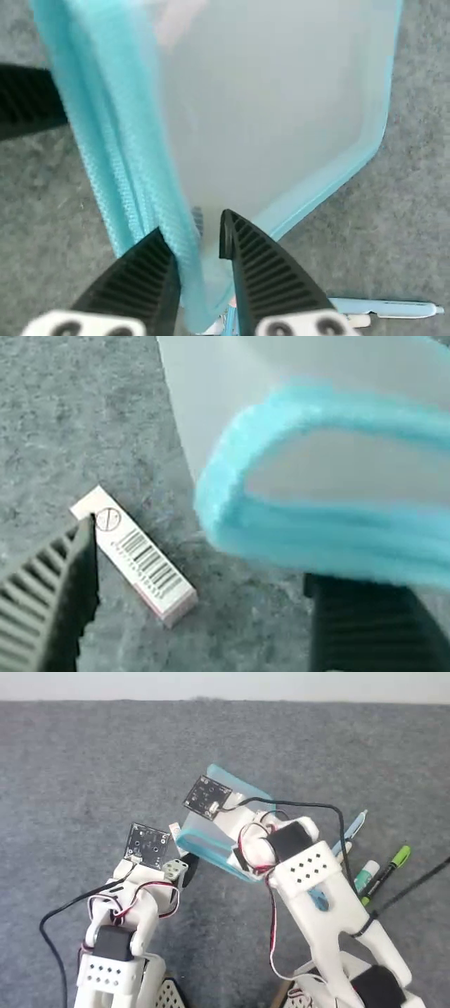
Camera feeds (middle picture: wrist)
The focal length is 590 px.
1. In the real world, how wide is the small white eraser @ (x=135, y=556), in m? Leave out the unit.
0.017
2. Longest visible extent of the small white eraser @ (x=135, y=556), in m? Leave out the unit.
0.064
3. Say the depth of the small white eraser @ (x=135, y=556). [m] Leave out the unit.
0.230
